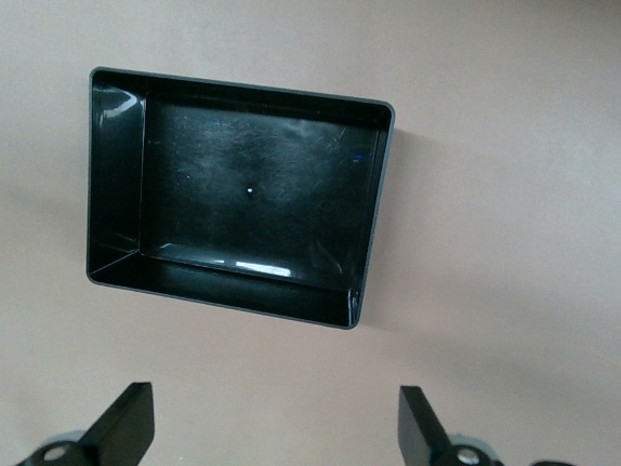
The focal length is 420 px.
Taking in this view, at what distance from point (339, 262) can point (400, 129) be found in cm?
18.3

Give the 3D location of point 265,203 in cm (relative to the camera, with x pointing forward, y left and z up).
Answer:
(54.8, 5.9, 3.8)

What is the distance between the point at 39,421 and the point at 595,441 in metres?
0.821

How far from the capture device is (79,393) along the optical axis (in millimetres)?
634

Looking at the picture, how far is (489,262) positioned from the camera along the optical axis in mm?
528

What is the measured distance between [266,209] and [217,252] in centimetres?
9.0

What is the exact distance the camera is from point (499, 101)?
19.52 inches

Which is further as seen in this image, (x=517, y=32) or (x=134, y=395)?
(x=517, y=32)

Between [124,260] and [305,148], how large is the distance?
27.7 centimetres

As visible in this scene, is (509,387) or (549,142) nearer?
(549,142)

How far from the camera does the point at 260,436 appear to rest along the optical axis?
1.996 feet

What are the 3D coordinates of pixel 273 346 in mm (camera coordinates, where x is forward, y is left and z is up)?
(582, 52, -159)

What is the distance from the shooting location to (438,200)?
20.60 inches

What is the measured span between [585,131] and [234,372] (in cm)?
54.8

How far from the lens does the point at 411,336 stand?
55.6cm

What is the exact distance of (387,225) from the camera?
53.7 cm

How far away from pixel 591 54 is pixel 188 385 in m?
0.669

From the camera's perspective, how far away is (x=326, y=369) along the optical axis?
1.897 feet

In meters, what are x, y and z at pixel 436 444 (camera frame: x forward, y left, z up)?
(0.112, -0.034, -0.058)

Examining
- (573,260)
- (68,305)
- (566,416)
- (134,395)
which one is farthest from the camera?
(68,305)

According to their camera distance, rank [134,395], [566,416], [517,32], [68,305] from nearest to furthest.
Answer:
[134,395]
[517,32]
[566,416]
[68,305]

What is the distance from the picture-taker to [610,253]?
1.668 feet
